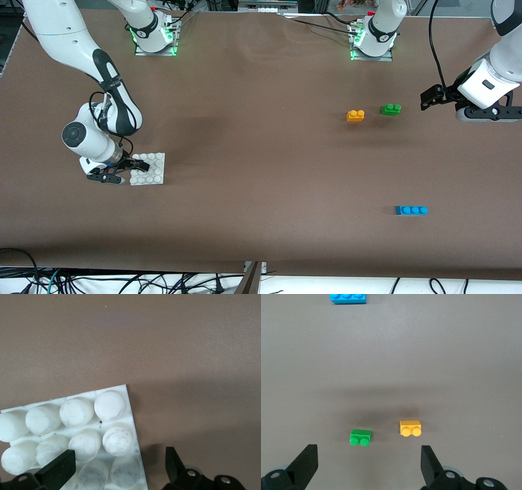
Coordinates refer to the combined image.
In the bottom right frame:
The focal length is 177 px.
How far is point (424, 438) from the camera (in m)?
0.578
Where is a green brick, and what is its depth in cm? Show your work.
Location: (360, 438)
Endpoints: (350, 436), (370, 438)
Span in pixels = √((370 - 350)² + (438 - 436)²) = 20 px
Actual span ≈ 6.2 cm
Depth = focal length × actual span / span in pixels = 177 × 6.2 / 20 = 54.9 cm
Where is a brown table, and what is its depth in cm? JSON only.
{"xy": [462, 353], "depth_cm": 52.6}
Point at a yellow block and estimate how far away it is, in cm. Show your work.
Location: (410, 428)
Endpoints: (400, 428), (421, 428)
Span in pixels = 421 - 400 = 21 px
Actual span ≈ 6.4 cm
Depth = focal length × actual span / span in pixels = 177 × 6.4 / 21 = 53.9 cm
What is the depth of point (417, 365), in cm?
53.5
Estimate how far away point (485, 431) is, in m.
0.571
